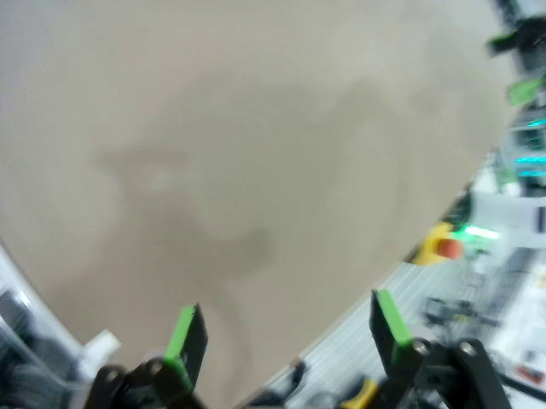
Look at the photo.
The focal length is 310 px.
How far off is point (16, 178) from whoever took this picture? It's roughly 7.8 inches from the lens.
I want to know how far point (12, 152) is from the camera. 7.6 inches from the camera.
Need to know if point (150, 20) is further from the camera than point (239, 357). no
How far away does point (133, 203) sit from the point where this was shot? I'd estimate 9.6 inches.
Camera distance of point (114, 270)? The depth is 9.5 inches.
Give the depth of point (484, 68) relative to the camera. Approximately 17.2 inches.
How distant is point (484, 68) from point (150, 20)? ~21.7 inches
